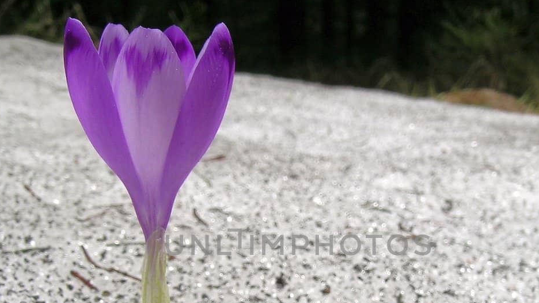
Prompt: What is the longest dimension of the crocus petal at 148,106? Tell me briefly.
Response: The object referred to as the crocus petal at 148,106 is roughly 4.6 centimeters long.

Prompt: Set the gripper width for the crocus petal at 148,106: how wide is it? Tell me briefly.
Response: The crocus petal at 148,106 is roughly 1.4 centimeters across.

